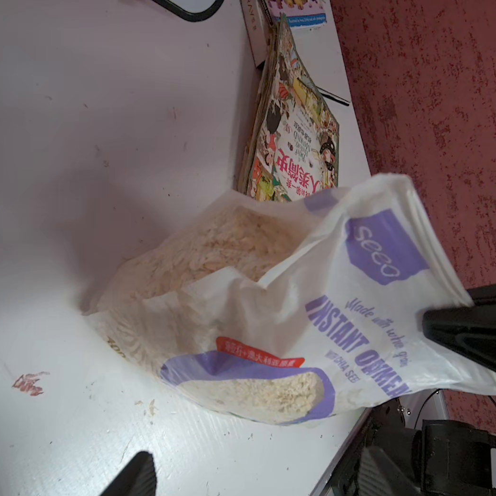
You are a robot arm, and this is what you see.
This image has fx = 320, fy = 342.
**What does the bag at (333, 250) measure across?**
4.0 inches

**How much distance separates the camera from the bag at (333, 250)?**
4.5 inches

